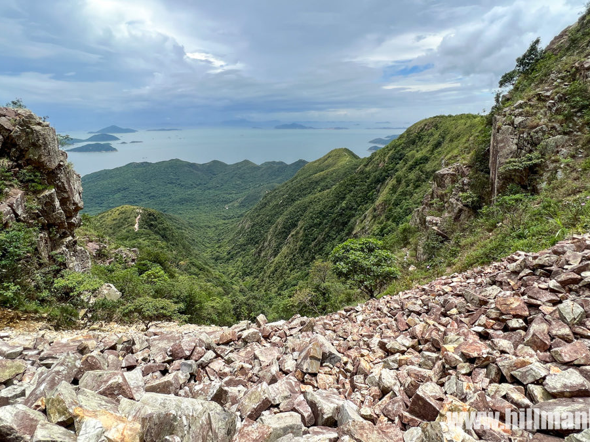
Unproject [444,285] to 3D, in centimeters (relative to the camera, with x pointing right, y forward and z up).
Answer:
(443, 798, -190)

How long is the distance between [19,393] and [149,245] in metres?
68.6

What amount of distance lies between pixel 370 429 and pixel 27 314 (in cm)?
1096

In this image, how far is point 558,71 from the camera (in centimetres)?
1529

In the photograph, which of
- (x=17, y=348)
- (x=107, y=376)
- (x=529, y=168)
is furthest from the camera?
(x=529, y=168)

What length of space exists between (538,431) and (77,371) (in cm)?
606

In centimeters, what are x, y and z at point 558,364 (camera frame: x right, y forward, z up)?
(338, 343, -184)

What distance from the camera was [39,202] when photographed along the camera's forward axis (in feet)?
48.3

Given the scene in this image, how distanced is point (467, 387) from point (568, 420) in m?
1.01

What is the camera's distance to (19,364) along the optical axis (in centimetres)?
444

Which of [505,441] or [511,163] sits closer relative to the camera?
[505,441]

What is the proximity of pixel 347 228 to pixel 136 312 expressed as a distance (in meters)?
53.0

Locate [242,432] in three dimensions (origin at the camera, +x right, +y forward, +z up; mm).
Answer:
(-570, 3057, -2352)

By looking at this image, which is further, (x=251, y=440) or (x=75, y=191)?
(x=75, y=191)

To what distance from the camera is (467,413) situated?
2.98 m

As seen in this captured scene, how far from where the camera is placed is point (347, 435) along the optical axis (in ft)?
9.73

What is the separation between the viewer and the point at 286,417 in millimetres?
3314

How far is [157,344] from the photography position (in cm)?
617

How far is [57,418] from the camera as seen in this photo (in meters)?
3.01

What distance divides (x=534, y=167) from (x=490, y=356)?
1328cm

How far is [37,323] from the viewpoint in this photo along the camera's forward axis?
345 inches

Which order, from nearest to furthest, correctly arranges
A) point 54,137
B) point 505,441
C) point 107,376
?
1. point 505,441
2. point 107,376
3. point 54,137

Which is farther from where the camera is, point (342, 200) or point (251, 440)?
point (342, 200)
